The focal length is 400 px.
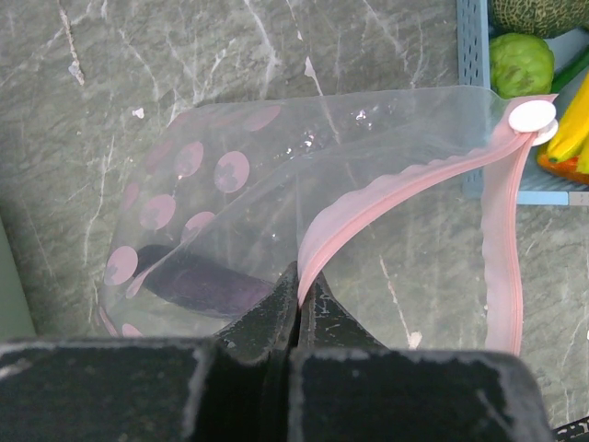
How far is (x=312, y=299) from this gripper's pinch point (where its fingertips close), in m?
0.04

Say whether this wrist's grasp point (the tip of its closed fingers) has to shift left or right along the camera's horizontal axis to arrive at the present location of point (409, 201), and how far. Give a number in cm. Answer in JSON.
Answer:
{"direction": "right", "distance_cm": 11.0}

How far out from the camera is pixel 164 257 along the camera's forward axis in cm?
39.1

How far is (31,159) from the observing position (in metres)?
0.42

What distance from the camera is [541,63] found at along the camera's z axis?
0.32 metres

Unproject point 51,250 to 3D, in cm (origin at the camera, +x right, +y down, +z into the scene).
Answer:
(-24.0, 2.9, 40.8)

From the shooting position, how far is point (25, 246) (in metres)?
0.41

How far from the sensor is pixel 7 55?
42.4 centimetres

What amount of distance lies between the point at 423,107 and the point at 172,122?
25.4 cm

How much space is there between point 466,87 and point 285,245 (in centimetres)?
22.9

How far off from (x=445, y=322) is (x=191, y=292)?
0.806 feet

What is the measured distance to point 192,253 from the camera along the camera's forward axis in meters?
0.39

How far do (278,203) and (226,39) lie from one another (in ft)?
0.58

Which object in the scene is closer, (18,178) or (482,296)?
(482,296)

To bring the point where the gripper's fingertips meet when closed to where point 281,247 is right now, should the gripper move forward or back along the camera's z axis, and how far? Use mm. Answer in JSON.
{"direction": "forward", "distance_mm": 230}

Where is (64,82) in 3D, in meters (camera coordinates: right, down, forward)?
(-0.233, -0.141, 0.419)

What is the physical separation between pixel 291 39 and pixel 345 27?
0.188 ft

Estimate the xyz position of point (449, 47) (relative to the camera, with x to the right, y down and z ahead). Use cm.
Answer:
(16.0, -17.9, 39.8)

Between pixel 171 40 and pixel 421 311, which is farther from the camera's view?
pixel 171 40

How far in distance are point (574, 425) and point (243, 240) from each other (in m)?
0.37

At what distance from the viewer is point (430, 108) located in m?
0.39

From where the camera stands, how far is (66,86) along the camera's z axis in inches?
16.48

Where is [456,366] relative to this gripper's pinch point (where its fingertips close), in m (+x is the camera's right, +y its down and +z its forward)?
(0.009, -0.006, -0.117)

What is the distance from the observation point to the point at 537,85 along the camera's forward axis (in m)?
0.32
